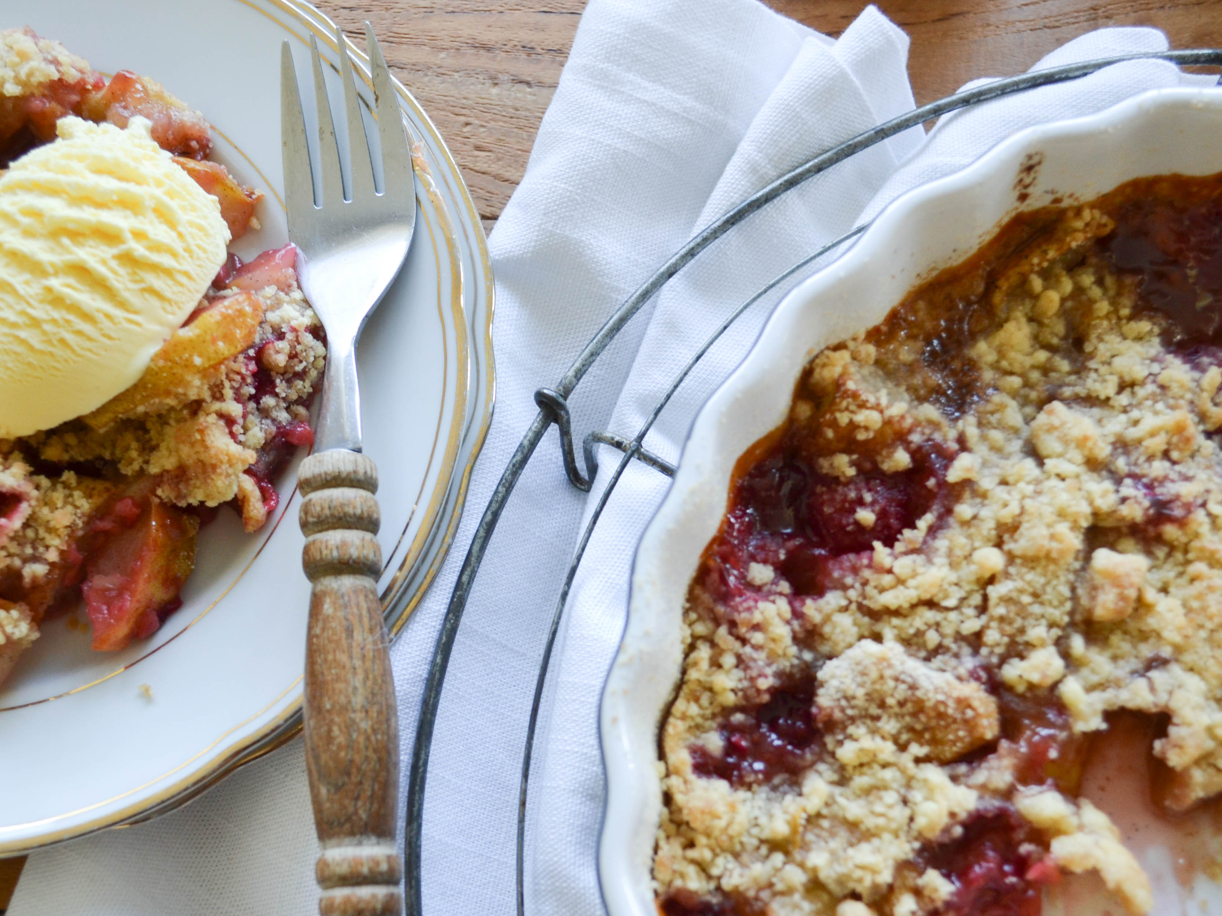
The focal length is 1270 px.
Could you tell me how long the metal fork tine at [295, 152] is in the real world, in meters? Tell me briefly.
At its longest, the metal fork tine at [295, 152] measures roughly 0.042 m.
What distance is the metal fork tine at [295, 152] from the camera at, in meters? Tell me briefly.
From the lens, the metal fork tine at [295, 152] is about 0.278 m away.
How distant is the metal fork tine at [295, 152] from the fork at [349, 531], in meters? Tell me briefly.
Going straight from the fork at [349, 531] to the metal fork tine at [295, 152] covers 0.095 m.
